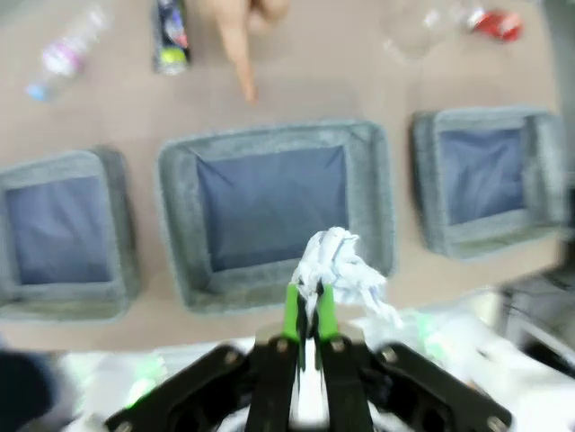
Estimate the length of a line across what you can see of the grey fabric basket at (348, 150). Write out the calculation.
Physical span ≈ 28.5 cm
Edge pixels: (164, 229), (392, 202)
Apparent span = sqrt((392 - 164)^2 + (229 - 202)^2) = 230 px
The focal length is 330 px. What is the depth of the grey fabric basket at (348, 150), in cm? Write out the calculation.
Depth = focal length * physical span / apparent span = 330 * 28.5 / 230 = 40.9 cm
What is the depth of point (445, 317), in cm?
69.2
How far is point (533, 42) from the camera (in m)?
0.472
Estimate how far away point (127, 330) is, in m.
0.454
